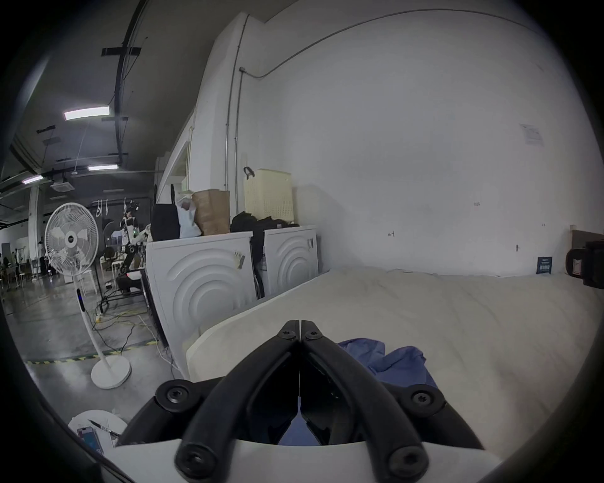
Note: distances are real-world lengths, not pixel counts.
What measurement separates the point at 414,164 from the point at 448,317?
1019 millimetres

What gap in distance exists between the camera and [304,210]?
1.701 m

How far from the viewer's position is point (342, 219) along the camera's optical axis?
4.773ft

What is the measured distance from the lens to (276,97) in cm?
174.4

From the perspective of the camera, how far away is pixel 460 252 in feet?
2.907

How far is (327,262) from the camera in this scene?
1591 mm

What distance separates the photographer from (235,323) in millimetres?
609

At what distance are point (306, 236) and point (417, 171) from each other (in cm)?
95.3

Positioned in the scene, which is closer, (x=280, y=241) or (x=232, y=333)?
(x=232, y=333)

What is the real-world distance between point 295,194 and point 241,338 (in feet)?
4.840

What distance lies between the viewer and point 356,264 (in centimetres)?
141.3

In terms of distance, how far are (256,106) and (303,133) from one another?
3.492 feet

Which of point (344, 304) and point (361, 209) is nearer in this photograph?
point (344, 304)

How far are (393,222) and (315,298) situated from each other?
0.813 metres

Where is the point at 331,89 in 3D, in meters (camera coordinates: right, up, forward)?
(0.283, 1.476, 1.293)

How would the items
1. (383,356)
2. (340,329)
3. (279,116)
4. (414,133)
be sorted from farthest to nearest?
(279,116) → (414,133) → (340,329) → (383,356)

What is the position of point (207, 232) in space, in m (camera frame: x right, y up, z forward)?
(-0.487, 0.051, 0.839)

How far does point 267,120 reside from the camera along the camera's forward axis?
1.885 m

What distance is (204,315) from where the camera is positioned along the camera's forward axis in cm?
74.4

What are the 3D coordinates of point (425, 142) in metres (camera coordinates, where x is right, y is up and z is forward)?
(0.864, 0.700, 0.931)

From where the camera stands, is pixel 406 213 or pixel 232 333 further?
pixel 406 213

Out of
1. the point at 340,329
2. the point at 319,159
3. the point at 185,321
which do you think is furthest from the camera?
the point at 319,159

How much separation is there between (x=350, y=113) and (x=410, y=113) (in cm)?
51.0
